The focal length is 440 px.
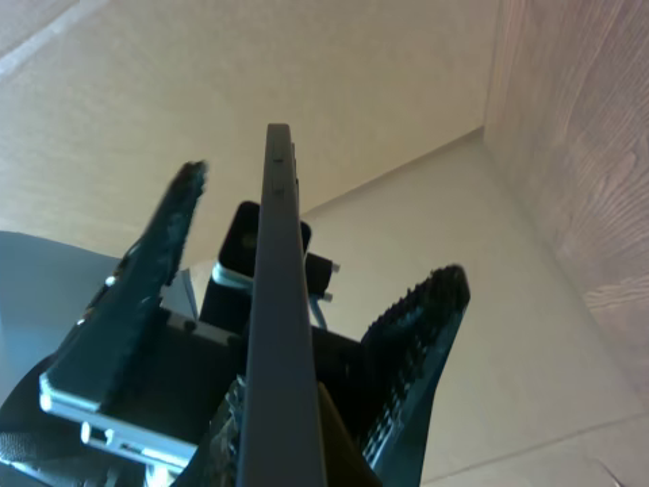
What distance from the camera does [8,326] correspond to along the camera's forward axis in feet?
6.354

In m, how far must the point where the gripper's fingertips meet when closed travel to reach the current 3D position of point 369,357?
0.094

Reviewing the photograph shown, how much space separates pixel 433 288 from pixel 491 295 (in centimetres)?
85.0

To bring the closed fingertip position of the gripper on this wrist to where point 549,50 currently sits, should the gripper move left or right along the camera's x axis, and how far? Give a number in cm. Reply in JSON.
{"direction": "right", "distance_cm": 26.1}

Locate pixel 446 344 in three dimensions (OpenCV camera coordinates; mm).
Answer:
(36, 30, 134)

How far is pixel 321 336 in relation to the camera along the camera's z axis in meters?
0.201

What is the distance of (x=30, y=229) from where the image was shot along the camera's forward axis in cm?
59.7

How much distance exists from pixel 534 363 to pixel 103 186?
84.1 centimetres

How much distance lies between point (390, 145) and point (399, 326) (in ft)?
2.266

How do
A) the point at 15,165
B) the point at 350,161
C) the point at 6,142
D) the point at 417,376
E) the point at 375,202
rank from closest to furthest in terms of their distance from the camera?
1. the point at 417,376
2. the point at 6,142
3. the point at 15,165
4. the point at 350,161
5. the point at 375,202

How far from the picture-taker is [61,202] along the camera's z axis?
0.572 metres

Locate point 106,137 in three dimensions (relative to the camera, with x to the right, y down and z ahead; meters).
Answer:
(-0.259, -0.126, 0.498)

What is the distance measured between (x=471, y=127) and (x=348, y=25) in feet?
1.537

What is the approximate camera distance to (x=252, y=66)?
49.5 centimetres

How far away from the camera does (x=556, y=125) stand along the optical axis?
1.945 ft

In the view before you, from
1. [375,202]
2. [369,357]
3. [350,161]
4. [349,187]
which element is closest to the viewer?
[369,357]

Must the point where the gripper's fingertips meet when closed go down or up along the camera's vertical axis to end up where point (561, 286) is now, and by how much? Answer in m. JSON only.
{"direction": "down", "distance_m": 0.050}

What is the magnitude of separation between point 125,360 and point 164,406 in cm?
2.8

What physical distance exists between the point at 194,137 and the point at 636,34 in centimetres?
46.9

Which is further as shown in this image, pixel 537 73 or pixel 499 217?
pixel 499 217

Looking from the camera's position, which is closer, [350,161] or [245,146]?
[245,146]

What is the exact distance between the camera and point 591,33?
0.426 metres

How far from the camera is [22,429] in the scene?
0.188m

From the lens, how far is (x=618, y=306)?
2.335ft

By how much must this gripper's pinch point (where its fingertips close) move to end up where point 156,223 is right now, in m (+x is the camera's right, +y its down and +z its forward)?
(-0.041, -0.040, 0.027)

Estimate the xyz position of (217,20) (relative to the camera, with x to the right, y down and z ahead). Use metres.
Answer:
(-0.106, -0.219, 0.421)

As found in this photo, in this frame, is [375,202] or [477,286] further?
[375,202]
